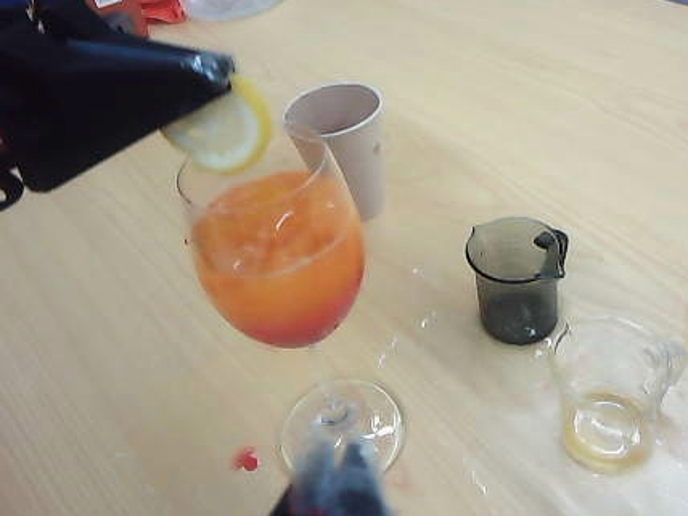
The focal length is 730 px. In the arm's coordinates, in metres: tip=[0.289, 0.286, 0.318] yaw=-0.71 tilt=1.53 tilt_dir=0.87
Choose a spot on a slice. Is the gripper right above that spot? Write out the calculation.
Slice: pixel (222, 131)
Spot straight below the gripper: below the picture
Error right in the picture ≈ -0.080 m
Error up in the picture ≈ 0.203 m
Picture right, in the arm's axes = (cos(yaw), sin(yaw)) = (cos(-0.71), sin(-0.71)) = (0.758, -0.652)
Picture up, in the arm's axes = (-sin(yaw), cos(yaw)) = (0.652, 0.758)
Move = error right × picture right + error up × picture up = -0.080 × (0.758, -0.652) + 0.203 × (0.652, 0.758) = (0.072, 0.206) m
Target = tip + move = (0.289, 0.286) + (0.072, 0.206) = (0.361, 0.492) m
Distance to move = √(0.072² + 0.206²) = 0.218 m
Lined up (within 0.02 m)? 0.218 ≥ 0.02, so no
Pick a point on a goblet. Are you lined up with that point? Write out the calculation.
Goblet: pixel (277, 256)
Spot straight below the gripper: below the picture
Error right in the picture ≈ -0.063 m
Error up in the picture ≈ 0.176 m
Picture right, in the arm's axes = (cos(yaw), sin(yaw)) = (cos(-0.71), sin(-0.71)) = (0.758, -0.652)
Picture up, in the arm's axes = (-sin(yaw), cos(yaw)) = (0.652, 0.758)
Move = error right × picture right + error up × picture up = -0.063 × (0.758, -0.652) + 0.176 × (0.652, 0.758) = (0.067, 0.174) m
Target = tip + move = (0.289, 0.286) + (0.067, 0.174) = (0.356, 0.460) m
Distance to move = √(0.067² + 0.174²) = 0.186 m
Lined up (within 0.02 m)? 0.186 ≥ 0.02, so no
